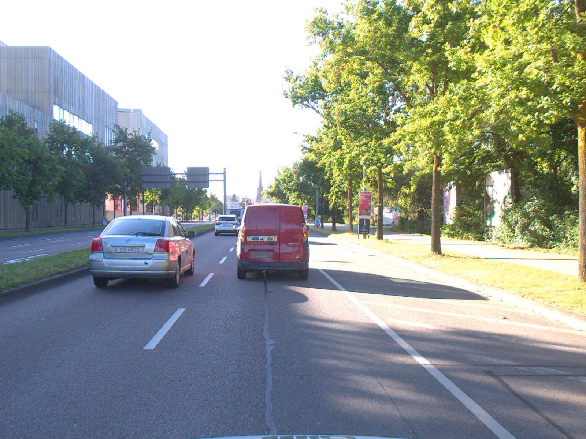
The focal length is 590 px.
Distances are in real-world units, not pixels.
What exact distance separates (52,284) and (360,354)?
7826 mm

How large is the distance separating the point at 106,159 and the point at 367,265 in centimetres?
5555

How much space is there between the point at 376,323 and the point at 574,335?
263 cm

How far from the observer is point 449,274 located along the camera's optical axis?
15.2 m

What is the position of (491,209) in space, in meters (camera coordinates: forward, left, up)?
(33.56, -11.17, 0.56)

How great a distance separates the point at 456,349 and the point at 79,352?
4.30 m

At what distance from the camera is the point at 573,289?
36.7 feet

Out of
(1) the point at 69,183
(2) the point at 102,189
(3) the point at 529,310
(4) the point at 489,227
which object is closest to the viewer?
(3) the point at 529,310

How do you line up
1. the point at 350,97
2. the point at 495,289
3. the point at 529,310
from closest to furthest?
the point at 529,310
the point at 495,289
the point at 350,97

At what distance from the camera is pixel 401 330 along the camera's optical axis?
8036 millimetres

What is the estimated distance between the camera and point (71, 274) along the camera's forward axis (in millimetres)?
13245

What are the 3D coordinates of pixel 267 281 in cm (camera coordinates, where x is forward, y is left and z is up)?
(1370, 60, -138)

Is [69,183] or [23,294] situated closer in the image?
[23,294]

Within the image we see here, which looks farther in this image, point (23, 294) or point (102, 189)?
point (102, 189)

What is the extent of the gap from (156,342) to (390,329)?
319 cm

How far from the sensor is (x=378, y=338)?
300 inches

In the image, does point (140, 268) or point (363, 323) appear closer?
point (363, 323)

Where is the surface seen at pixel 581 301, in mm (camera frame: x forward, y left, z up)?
(10049, -4828, -1307)

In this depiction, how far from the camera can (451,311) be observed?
9.85 m

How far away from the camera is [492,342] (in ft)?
24.2

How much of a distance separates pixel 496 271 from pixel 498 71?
18.0ft

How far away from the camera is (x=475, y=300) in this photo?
1121cm

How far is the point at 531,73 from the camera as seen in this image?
13391mm
